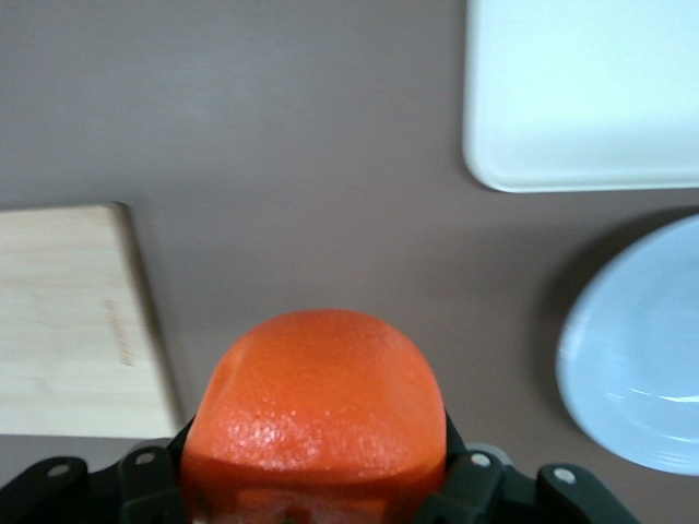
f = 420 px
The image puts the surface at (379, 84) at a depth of 11.9 inches.
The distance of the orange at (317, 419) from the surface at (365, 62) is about 10.6 inches.
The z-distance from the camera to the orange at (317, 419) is 4.0 inches.
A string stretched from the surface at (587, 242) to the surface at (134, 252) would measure 14.8 inches.
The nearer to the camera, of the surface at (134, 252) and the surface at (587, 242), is the surface at (587, 242).
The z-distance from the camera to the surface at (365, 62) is 11.8 inches.
